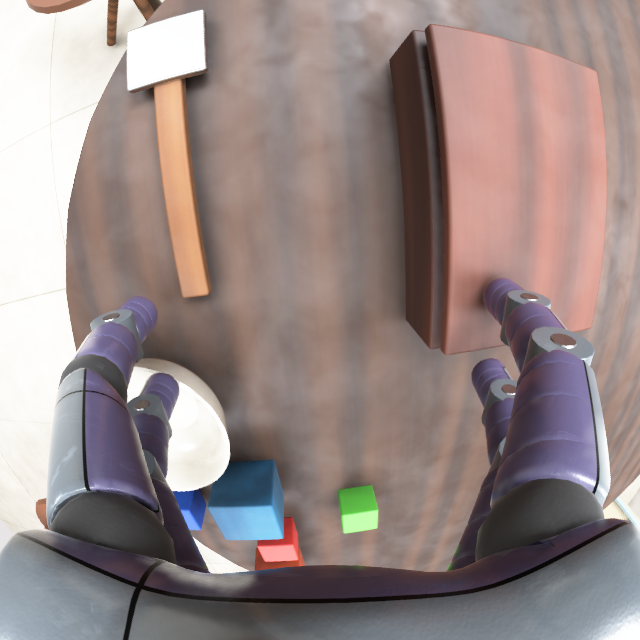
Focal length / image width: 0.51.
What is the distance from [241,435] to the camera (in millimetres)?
241

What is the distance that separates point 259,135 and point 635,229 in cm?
33.4

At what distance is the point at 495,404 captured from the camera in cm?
12.5

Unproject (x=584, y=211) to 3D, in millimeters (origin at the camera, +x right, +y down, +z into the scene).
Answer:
(146, -60, 134)

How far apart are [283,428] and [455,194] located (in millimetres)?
198

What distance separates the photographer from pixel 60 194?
2.658 feet

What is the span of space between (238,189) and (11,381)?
5.579 feet

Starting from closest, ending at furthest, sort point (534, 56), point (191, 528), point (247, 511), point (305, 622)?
point (305, 622)
point (534, 56)
point (247, 511)
point (191, 528)

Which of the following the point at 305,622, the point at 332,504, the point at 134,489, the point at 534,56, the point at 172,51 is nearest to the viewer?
the point at 305,622

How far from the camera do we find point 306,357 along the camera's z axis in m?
0.22

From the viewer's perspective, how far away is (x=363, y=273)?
7.90 inches

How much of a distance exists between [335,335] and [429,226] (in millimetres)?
96

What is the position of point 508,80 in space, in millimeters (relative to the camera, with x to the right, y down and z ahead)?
(89, -113, 108)

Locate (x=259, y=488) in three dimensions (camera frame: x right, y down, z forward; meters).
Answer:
(-0.045, 0.127, 0.222)

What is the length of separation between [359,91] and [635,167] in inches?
10.45

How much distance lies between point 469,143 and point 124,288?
0.710ft

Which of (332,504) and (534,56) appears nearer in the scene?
(534,56)

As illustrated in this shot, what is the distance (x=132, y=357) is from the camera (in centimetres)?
10.5

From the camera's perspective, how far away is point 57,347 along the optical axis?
3.312ft

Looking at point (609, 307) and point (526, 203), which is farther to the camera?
point (609, 307)

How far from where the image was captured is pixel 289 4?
5.23 inches

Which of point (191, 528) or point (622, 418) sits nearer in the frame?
point (191, 528)

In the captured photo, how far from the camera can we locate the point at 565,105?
112mm
